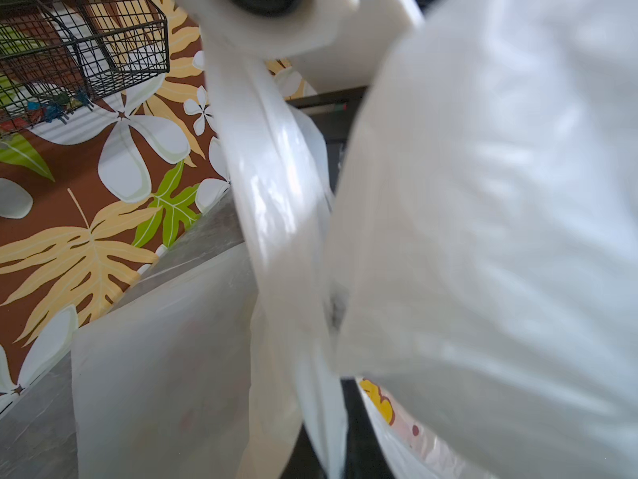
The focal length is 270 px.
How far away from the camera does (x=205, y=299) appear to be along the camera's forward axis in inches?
16.35

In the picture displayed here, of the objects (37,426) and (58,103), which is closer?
(58,103)

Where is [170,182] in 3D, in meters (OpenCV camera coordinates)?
(-0.305, -0.110, 0.571)

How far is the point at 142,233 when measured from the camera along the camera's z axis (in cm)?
53.7

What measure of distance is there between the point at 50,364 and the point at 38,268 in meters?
0.143

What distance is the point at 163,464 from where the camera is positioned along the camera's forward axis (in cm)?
28.9

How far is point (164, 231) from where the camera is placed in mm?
579

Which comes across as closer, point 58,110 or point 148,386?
point 58,110

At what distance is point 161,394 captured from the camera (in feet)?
1.107

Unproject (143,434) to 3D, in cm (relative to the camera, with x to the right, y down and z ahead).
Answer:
(-19.3, 20.2, 31.0)

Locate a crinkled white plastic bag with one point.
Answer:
(533, 227)

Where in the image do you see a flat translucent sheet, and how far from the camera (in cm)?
(160, 351), 37.2 cm

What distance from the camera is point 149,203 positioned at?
54.0 centimetres

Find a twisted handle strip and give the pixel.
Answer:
(275, 198)

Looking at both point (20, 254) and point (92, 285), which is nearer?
point (20, 254)

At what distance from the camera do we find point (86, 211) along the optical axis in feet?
1.480

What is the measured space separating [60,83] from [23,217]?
0.182 metres

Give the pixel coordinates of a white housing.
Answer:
(284, 24)

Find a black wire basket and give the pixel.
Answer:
[56,54]

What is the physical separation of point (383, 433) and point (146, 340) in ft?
1.129

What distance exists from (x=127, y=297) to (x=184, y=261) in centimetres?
10.1

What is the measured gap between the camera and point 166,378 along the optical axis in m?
0.349
